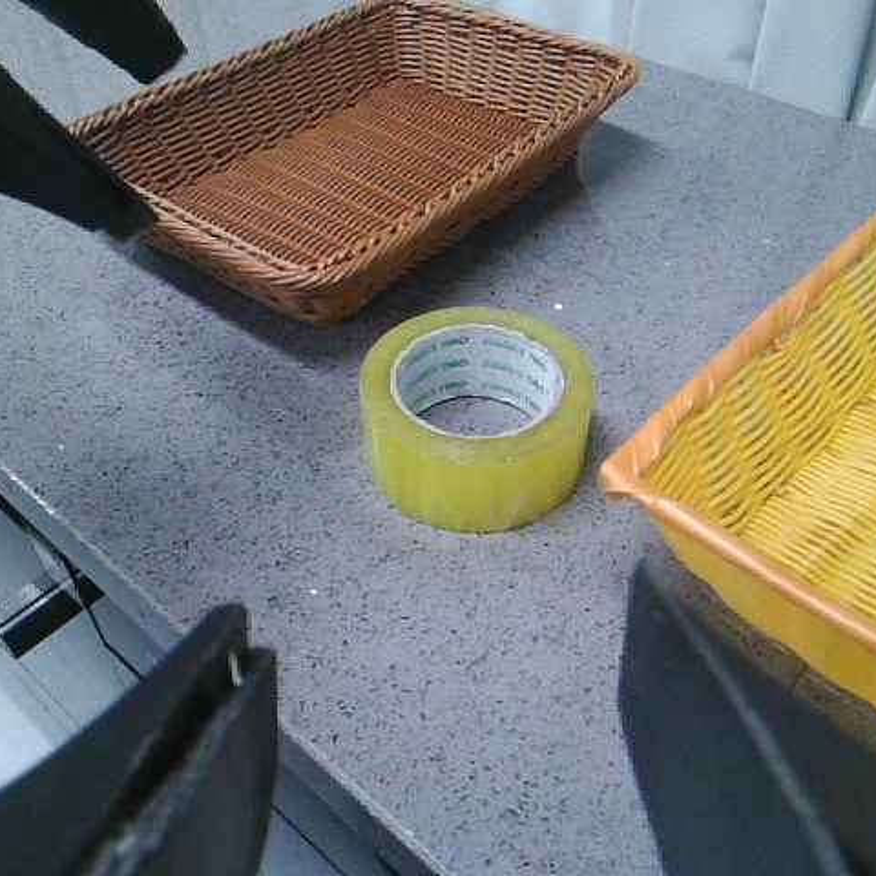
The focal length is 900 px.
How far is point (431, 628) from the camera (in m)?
0.381
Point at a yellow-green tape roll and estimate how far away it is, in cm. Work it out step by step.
Pixel: (457, 482)
Edges: (364, 418), (588, 418)
Size in pixels = 588 - 364 = 224 px
Real size ~ 10.2 cm
Distance = focal length * real size / size in pixels = 900 * 10.2 / 224 = 41.0 cm
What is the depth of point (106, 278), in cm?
56.4
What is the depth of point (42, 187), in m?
0.285
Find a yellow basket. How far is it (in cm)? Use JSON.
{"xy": [809, 475], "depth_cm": 42.4}
